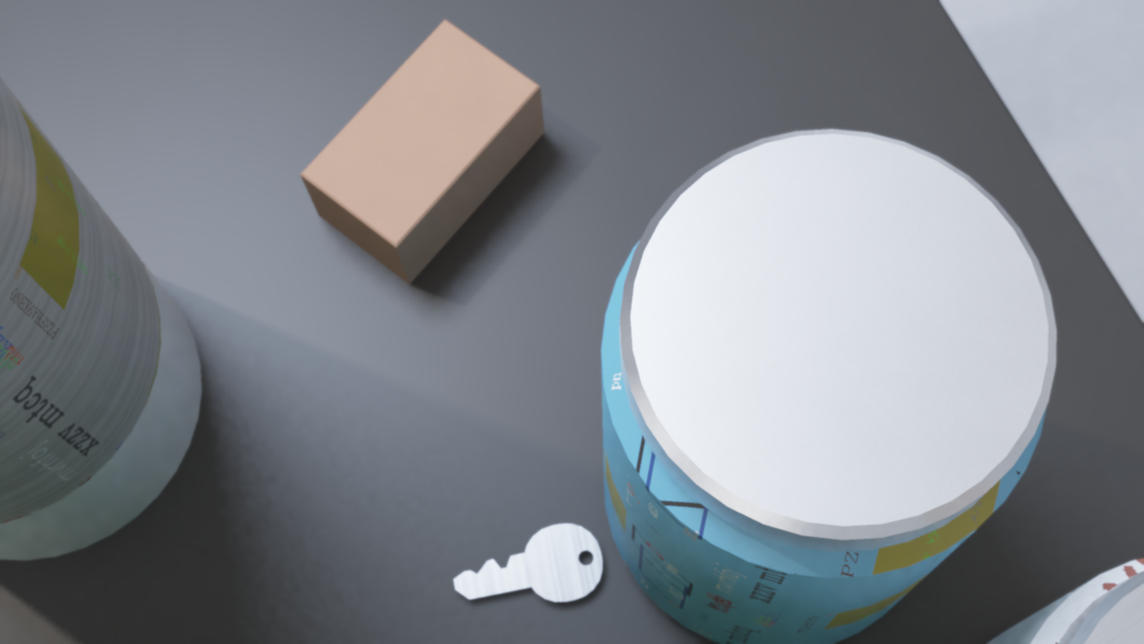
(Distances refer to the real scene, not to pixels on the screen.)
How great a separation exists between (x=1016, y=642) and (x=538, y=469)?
13.4cm

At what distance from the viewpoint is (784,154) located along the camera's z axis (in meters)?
0.288

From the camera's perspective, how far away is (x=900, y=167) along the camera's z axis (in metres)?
0.287

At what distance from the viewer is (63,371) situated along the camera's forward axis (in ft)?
1.059

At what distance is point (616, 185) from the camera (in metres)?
0.431

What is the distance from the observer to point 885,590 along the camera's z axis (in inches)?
12.06

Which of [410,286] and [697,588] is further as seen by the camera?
[410,286]

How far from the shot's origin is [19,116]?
0.967ft

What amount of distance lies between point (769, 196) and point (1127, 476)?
0.557 ft

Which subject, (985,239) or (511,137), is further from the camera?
(511,137)

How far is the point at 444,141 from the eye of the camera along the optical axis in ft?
1.331

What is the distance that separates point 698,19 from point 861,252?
18.4cm

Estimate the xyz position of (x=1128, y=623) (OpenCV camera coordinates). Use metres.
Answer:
(0.103, 0.056, 0.284)

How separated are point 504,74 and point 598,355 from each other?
0.262 feet

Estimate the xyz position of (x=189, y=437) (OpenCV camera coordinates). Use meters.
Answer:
(-0.102, 0.031, 0.408)

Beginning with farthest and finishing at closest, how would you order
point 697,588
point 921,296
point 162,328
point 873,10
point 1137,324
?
point 873,10
point 1137,324
point 162,328
point 697,588
point 921,296

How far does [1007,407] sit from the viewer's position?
0.888ft
